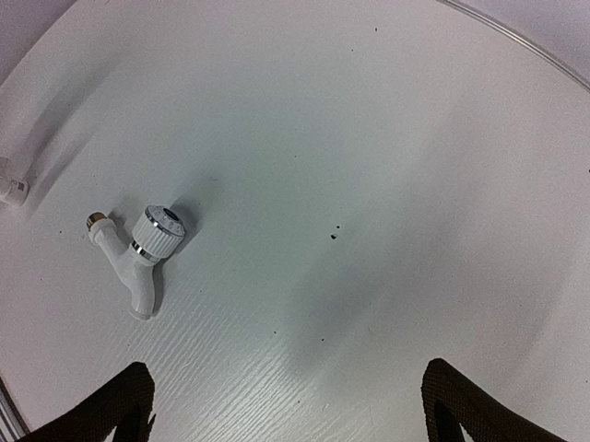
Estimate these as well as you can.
Q1. Quick one: is the gripper right or left of the white fitting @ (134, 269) in the frame?
A1. right

Q2. Should the faucet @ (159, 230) be slid right or left to be centred horizontally, assuming the camera doesn't move?
A2. right

